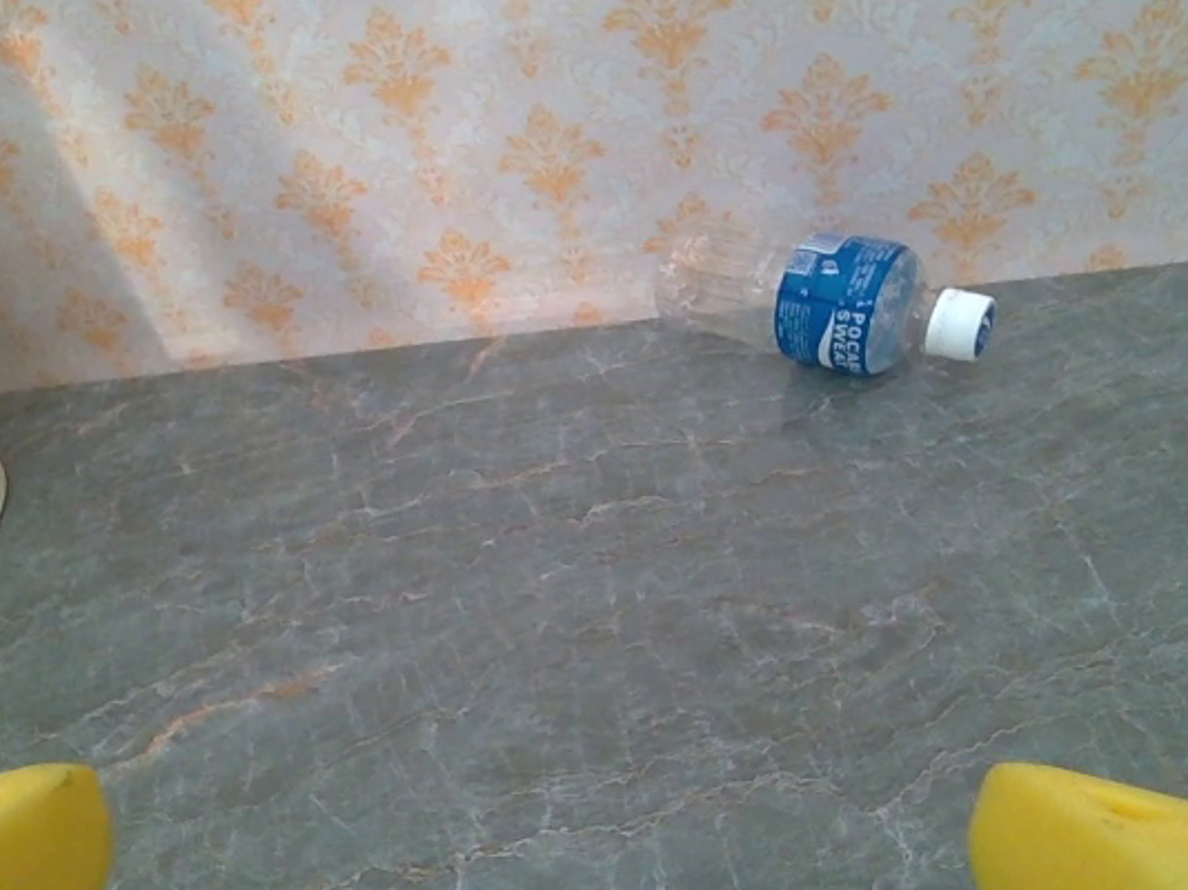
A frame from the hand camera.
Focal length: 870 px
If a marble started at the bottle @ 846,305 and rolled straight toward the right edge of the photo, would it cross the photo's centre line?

no

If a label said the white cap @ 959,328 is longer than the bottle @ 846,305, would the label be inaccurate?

yes

